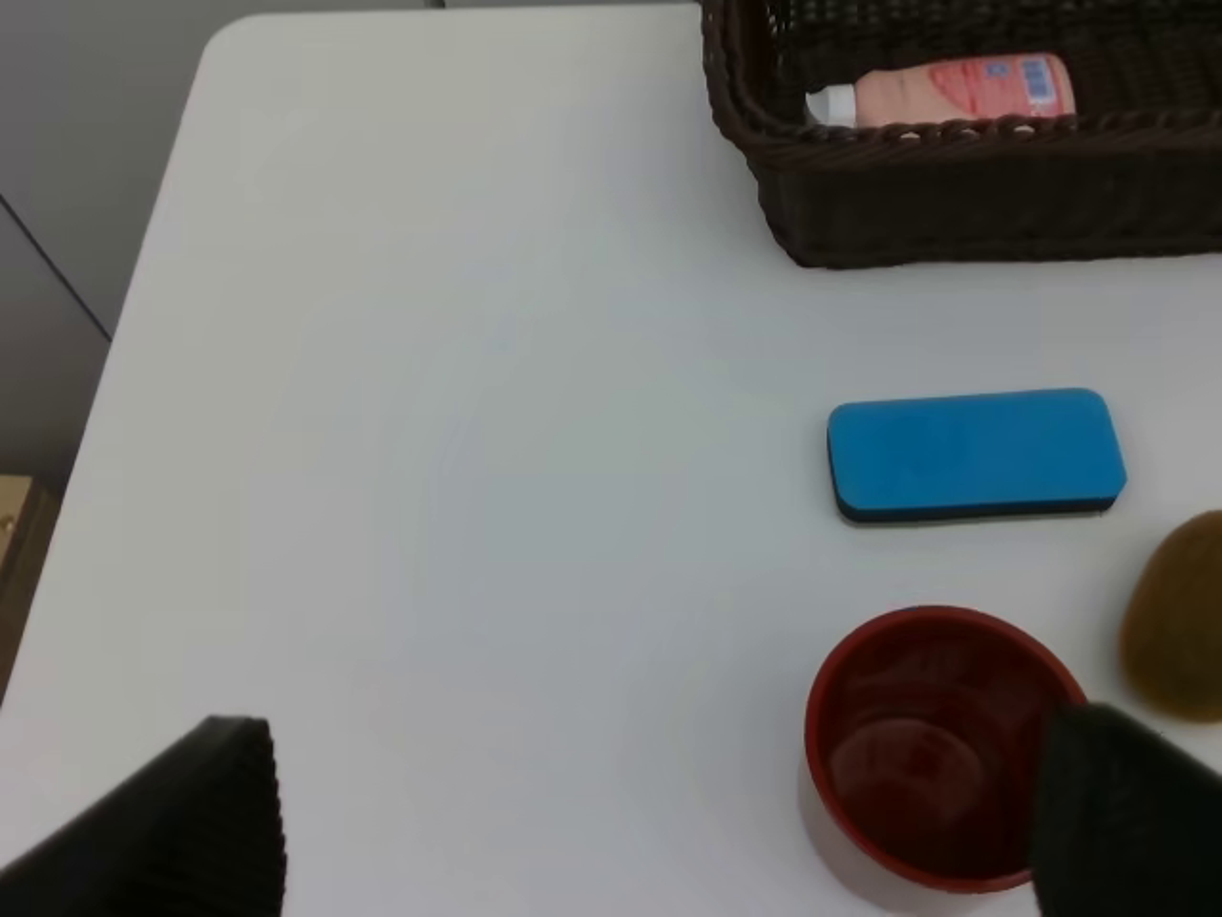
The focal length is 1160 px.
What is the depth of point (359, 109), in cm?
59.6
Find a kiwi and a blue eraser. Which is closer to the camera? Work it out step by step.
Kiwi: pixel (1175, 616), depth ≈ 39.8 cm
Blue eraser: pixel (974, 457), depth ≈ 45.8 cm
Compare the depths: 39.8 < 45.8
Closer: kiwi
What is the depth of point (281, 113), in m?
0.599
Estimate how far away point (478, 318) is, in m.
0.527
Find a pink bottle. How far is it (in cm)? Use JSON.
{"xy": [955, 90], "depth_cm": 51.8}
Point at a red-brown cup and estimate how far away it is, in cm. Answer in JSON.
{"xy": [927, 734], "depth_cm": 41.6}
